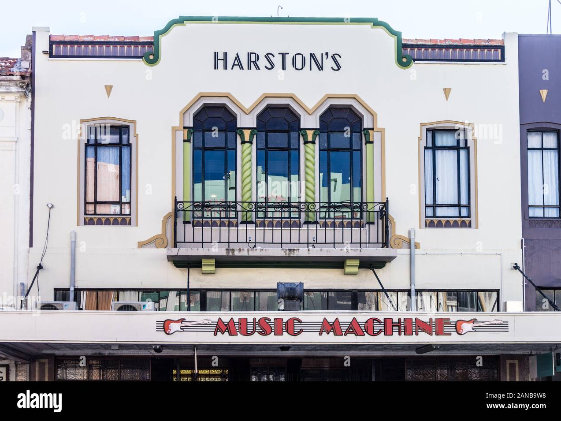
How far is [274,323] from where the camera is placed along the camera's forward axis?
61.7 feet

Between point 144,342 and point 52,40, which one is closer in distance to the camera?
point 144,342

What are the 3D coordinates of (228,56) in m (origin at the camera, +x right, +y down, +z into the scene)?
(-1.22, -3.64, 22.58)

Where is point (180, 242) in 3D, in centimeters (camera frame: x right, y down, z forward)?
(-230, 73, 2191)

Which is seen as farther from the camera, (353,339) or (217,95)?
(217,95)

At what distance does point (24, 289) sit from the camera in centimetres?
2144

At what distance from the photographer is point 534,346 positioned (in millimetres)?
20431

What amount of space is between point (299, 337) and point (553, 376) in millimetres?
7033

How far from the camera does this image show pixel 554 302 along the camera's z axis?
73.2 ft

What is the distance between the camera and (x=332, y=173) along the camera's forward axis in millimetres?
22592

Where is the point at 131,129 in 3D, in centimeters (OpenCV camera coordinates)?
(-348, -188, 2227)

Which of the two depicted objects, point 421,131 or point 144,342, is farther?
point 421,131

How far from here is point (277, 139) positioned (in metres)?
22.7

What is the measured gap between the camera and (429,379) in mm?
22105

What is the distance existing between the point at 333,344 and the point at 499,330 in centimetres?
338

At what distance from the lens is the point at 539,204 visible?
74.7 feet

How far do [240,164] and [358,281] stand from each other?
3874 millimetres

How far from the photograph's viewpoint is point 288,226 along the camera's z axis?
22.2 m

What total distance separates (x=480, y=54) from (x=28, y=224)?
37.1 ft

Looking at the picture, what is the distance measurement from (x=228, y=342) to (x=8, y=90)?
7967 mm

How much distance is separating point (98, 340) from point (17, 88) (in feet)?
21.7
